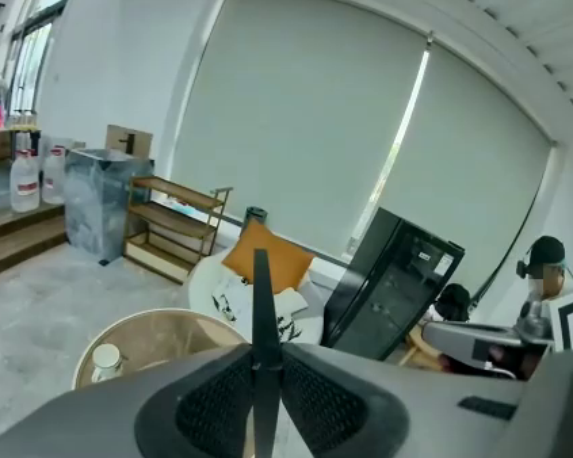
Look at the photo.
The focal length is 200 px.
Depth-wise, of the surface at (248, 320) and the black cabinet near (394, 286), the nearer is the black cabinet near (394, 286).
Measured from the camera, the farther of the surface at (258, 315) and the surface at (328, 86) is the surface at (328, 86).
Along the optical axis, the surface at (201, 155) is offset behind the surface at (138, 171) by 331 millimeters.
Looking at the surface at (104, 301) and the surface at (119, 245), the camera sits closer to the surface at (104, 301).
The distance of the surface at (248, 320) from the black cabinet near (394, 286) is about 810 millimeters.
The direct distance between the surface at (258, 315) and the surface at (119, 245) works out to 1682 millimeters.
